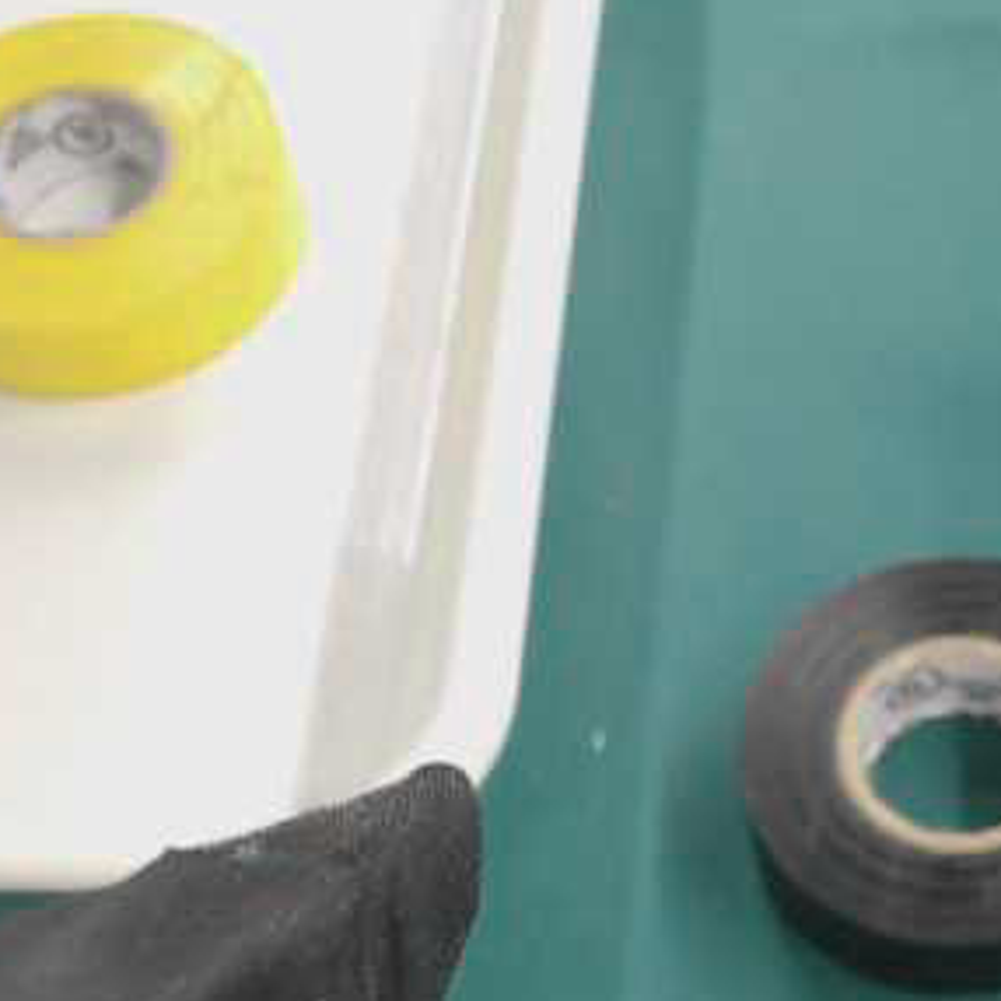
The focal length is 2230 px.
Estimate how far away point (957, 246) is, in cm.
40.6
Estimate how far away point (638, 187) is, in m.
0.414
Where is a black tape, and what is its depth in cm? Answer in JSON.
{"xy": [915, 915], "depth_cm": 32.1}
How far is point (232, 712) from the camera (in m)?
0.360
